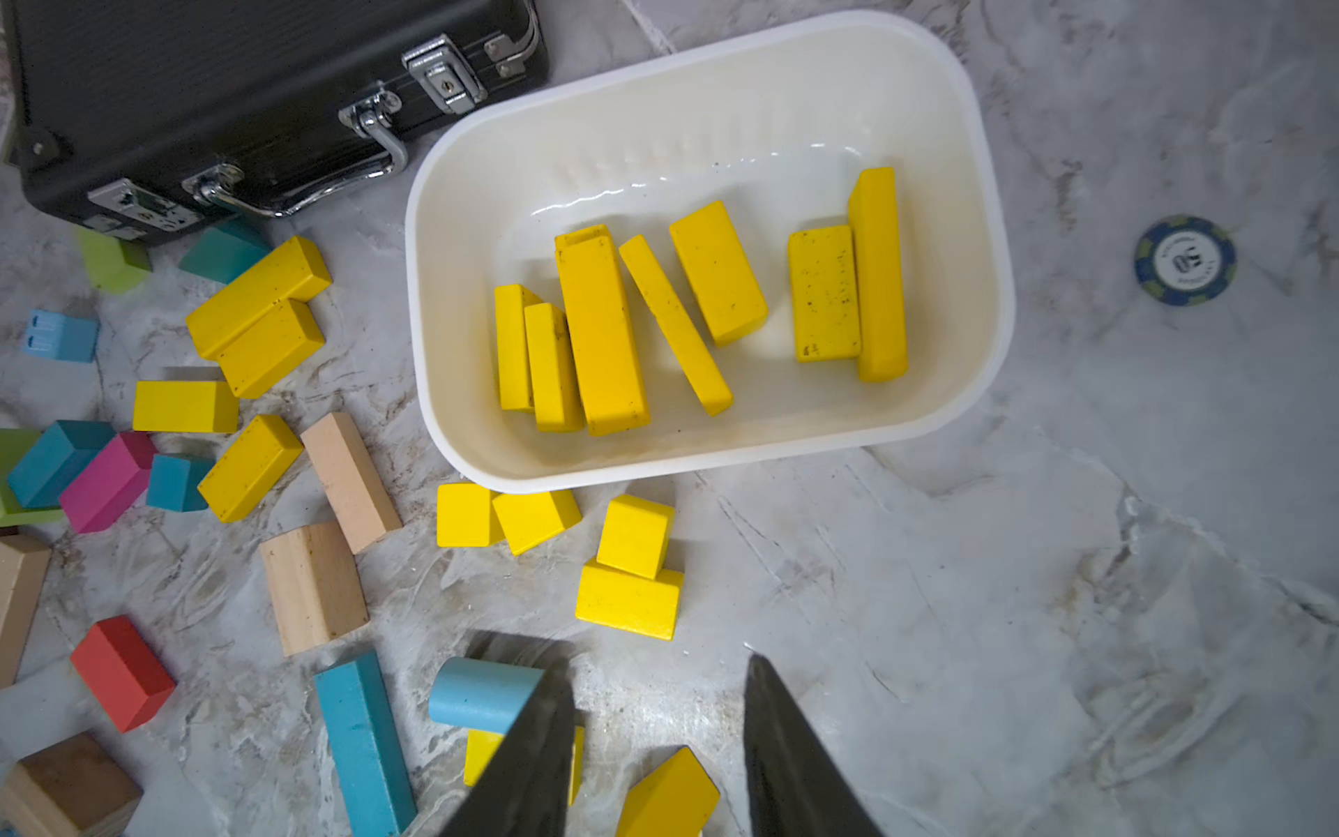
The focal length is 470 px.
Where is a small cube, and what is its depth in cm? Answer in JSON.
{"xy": [541, 515], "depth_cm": 23.2}
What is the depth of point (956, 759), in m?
0.225
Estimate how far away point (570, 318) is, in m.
0.233
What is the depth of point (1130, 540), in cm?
21.9
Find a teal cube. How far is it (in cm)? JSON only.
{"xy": [178, 472], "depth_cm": 28.4}
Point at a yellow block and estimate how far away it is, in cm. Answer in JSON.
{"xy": [685, 341], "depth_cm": 22.2}
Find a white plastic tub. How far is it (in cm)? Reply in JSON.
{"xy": [755, 120], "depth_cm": 22.9}
